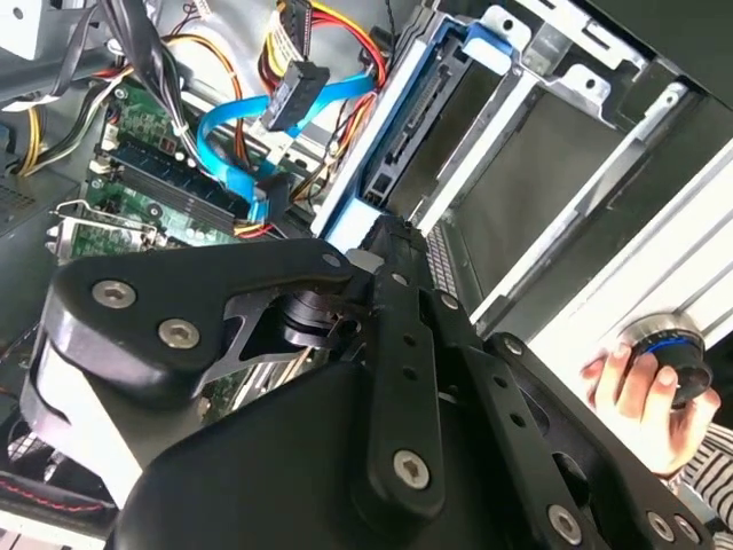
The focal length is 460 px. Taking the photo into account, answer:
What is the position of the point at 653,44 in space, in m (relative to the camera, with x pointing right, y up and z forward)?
(0.087, 0.069, 0.135)

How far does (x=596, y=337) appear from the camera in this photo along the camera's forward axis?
16.41 inches

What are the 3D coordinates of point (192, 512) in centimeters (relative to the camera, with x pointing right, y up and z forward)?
(-2.0, -2.8, 5.2)

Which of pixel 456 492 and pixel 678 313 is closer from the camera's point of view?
pixel 456 492

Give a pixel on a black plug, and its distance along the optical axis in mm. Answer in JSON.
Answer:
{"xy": [296, 87], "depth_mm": 135}

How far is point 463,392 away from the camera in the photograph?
0.309ft

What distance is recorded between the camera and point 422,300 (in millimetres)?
125

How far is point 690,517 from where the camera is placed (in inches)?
3.30

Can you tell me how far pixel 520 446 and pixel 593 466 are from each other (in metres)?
0.028

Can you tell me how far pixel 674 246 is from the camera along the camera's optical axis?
0.367 m

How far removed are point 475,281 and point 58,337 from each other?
22.7cm

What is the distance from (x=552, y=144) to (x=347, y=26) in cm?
12.6

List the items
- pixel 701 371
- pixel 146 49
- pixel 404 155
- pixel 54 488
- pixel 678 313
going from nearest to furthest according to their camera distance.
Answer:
pixel 404 155 < pixel 146 49 < pixel 54 488 < pixel 701 371 < pixel 678 313

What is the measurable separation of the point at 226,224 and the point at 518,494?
0.989ft

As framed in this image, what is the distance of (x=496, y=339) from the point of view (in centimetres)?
11.8

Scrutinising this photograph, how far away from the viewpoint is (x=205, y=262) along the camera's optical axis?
0.292ft

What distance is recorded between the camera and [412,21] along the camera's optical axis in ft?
0.818

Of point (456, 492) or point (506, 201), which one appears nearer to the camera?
point (456, 492)
